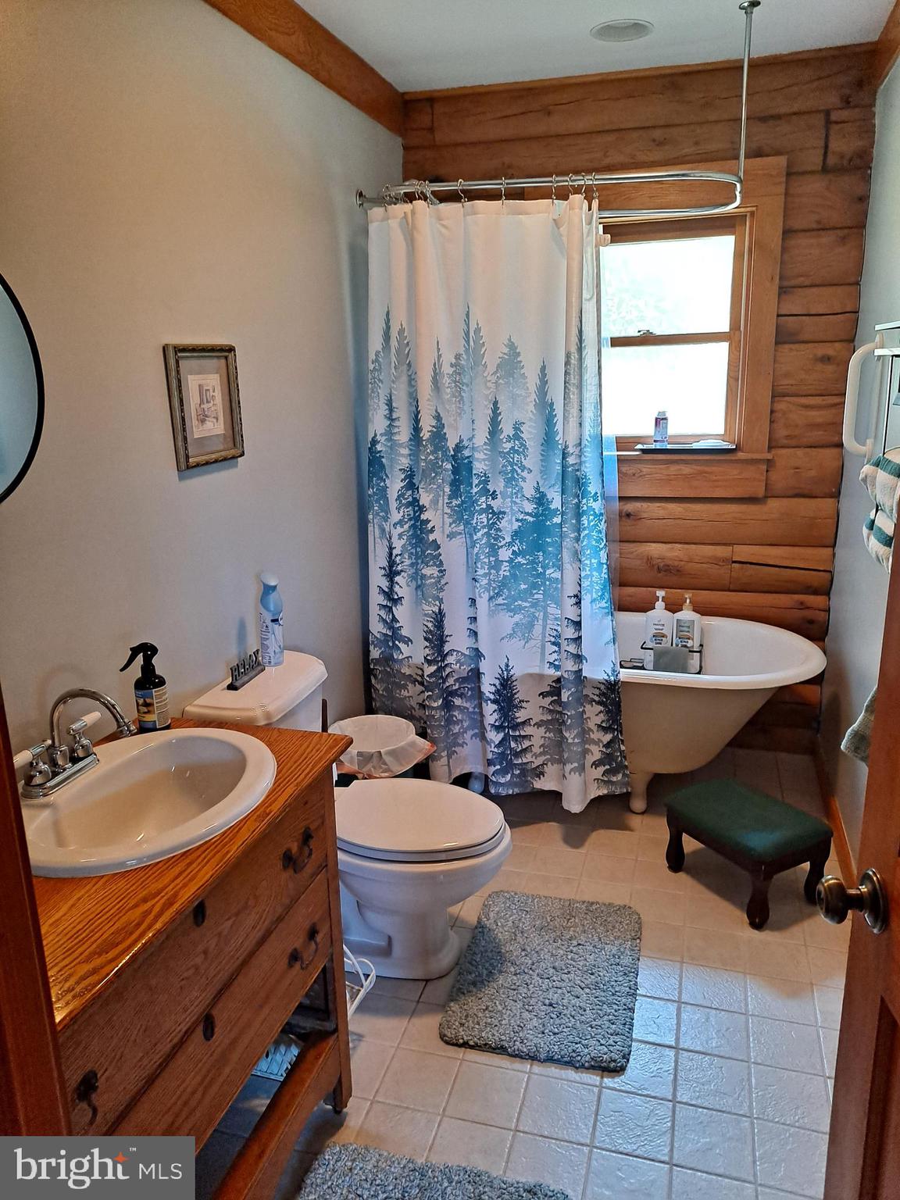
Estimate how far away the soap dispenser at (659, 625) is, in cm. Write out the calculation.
Opposite edges: (659, 591), (653, 669)
Real size ~ 25.8 cm
Size in the image = sqrt((659 - 653)**2 + (669 - 591)**2) = 78 px
Focal length ~ 870 px
Distance = focal length * real size / size in the image = 870 * 25.8 / 78 = 287.8 cm
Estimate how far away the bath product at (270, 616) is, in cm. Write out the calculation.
Opposite edges: (270, 575), (272, 668)
Real size ~ 25.1 cm
Size in the image = sqrt((272 - 270)**2 + (668 - 575)**2) = 93 px
Distance = focal length * real size / size in the image = 870 * 25.1 / 93 = 234.8 cm
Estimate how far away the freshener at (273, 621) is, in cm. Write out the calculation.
Opposite edges: (270, 575), (271, 668)
Real size ~ 25.0 cm
Size in the image = sqrt((271 - 270)**2 + (668 - 575)**2) = 93 px
Distance = focal length * real size / size in the image = 870 * 25.0 / 93 = 233.9 cm
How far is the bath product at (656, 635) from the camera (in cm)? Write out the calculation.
Opposite edges: (658, 591), (653, 669)
Real size ~ 25.7 cm
Size in the image = sqrt((658 - 653)**2 + (669 - 591)**2) = 78 px
Distance = focal length * real size / size in the image = 870 * 25.7 / 78 = 286.7 cm
